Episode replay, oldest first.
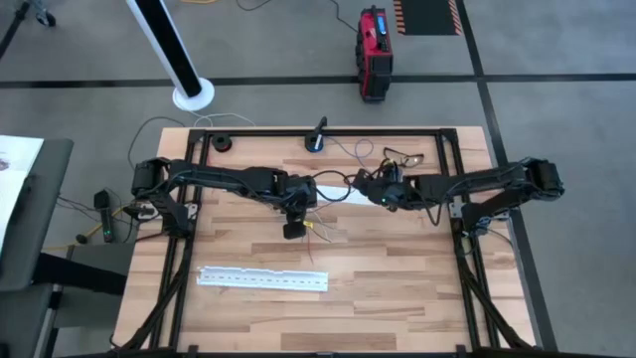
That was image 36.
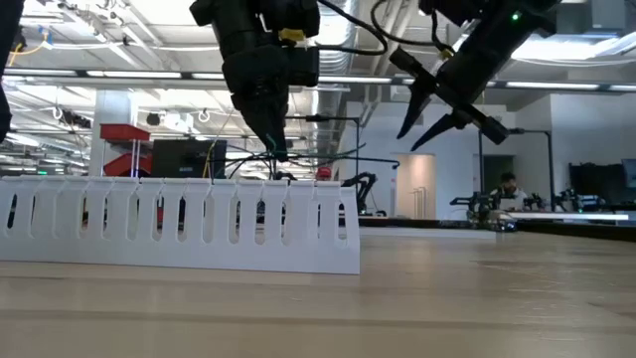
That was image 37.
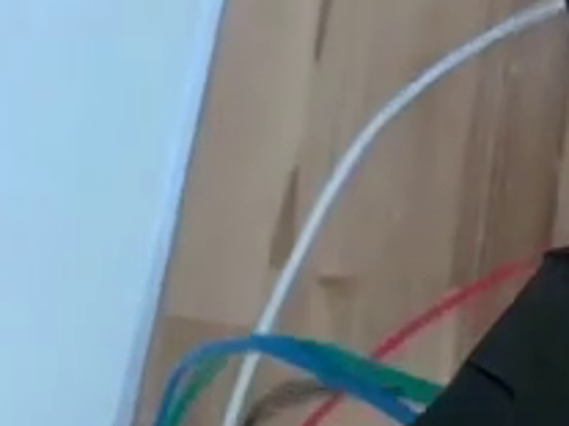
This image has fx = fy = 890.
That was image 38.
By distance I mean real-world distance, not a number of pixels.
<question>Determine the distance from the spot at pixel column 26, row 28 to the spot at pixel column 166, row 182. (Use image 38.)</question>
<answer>About 47 mm.</answer>
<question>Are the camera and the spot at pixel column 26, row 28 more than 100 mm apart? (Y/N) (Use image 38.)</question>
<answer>Y.</answer>
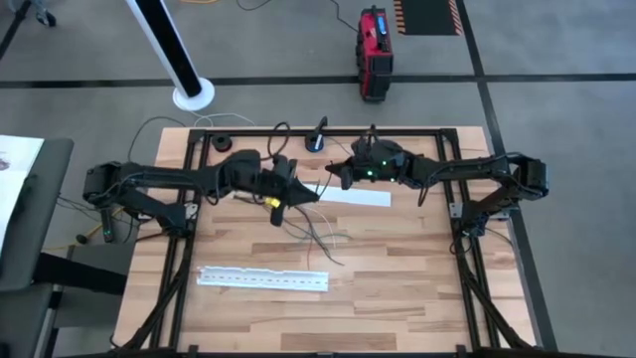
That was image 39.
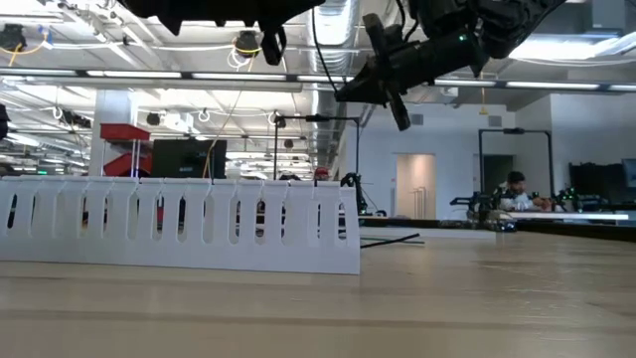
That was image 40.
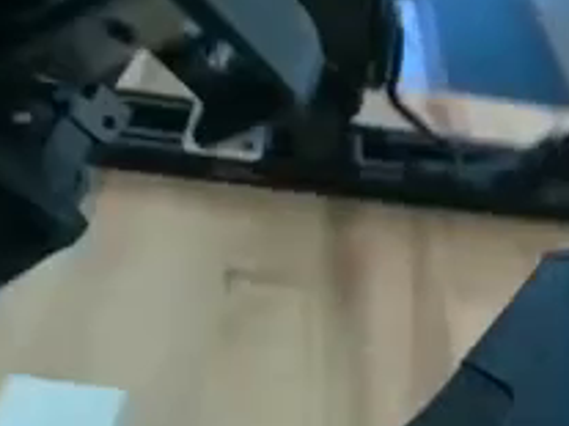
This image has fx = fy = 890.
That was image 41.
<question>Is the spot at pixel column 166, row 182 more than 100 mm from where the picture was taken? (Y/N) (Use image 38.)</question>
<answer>Y.</answer>
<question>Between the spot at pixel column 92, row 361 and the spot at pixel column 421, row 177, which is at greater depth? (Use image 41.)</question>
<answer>The spot at pixel column 421, row 177.</answer>
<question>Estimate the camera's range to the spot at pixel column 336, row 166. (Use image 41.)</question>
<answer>About 620 mm.</answer>
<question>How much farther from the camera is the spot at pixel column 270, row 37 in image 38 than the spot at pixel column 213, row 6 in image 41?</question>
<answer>60 mm.</answer>
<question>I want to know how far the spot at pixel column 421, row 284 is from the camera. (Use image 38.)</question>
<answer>About 200 mm.</answer>
